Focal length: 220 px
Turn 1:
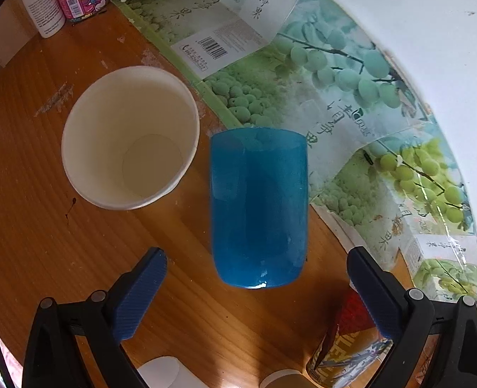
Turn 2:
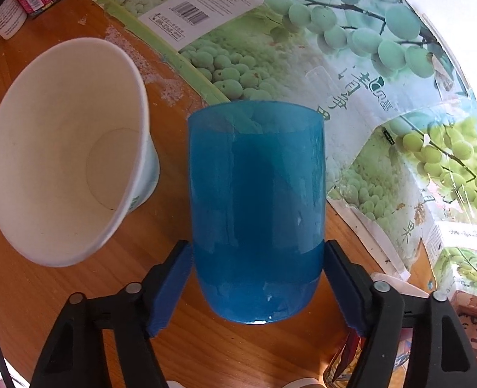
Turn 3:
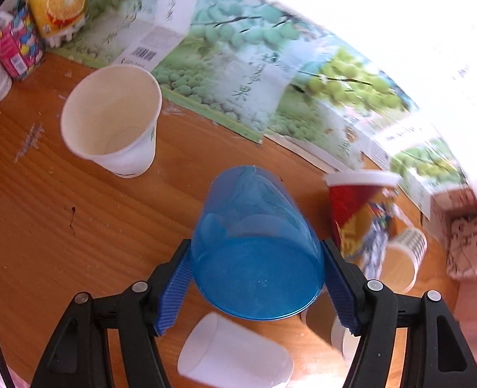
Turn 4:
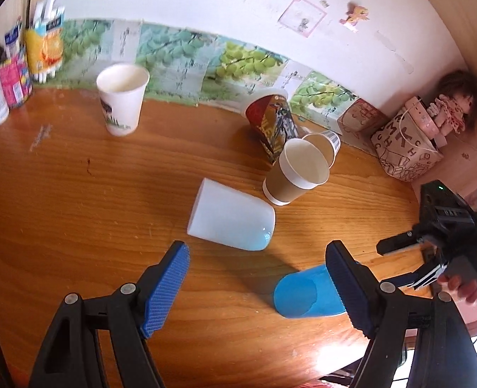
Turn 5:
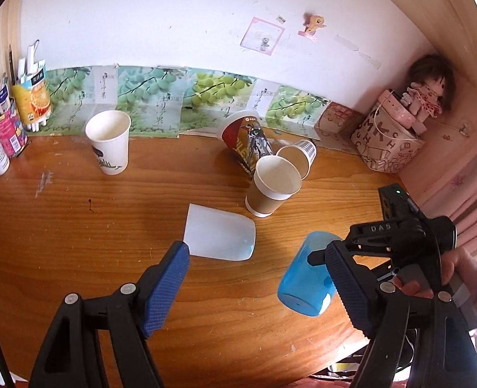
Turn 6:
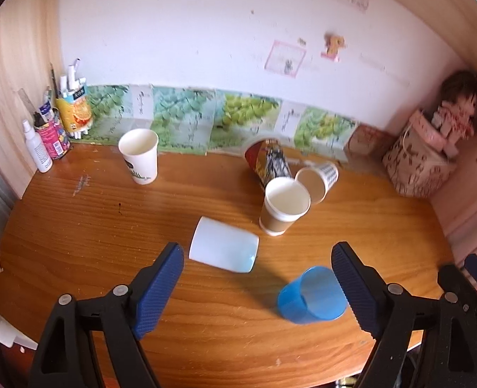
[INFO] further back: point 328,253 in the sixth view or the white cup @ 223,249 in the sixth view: Point 328,253 in the sixth view
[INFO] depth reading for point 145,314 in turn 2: 7 centimetres
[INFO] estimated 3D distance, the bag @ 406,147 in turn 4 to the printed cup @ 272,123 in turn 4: 42 centimetres
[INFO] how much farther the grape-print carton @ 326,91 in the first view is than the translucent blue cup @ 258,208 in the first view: 7 centimetres
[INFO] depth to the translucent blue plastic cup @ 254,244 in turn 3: 8 centimetres
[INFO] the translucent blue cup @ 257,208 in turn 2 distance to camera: 8 centimetres
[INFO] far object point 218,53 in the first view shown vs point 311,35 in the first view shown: Point 218,53 in the first view shown
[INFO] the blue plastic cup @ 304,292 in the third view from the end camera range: 20 centimetres
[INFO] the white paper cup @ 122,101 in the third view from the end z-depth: 22 centimetres
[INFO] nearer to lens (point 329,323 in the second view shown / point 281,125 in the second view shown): Point 281,125 in the second view shown
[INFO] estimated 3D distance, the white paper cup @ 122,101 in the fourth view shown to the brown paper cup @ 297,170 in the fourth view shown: 23 centimetres
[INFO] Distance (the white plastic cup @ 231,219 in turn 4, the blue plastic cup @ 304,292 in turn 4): 11 centimetres
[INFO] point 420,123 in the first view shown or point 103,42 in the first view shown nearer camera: Point 420,123 in the first view shown
